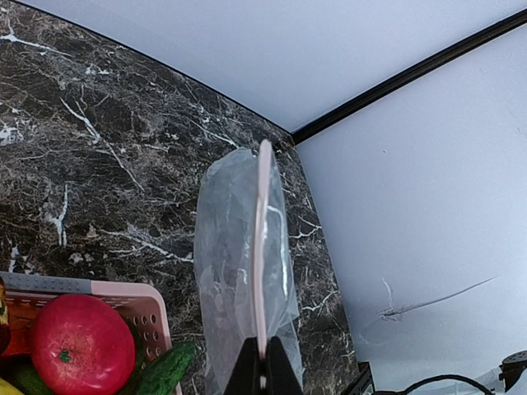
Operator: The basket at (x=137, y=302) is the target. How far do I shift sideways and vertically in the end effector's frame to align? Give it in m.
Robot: Left by 0.106 m, down by 0.085 m
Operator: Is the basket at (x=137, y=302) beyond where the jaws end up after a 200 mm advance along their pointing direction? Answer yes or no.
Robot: No
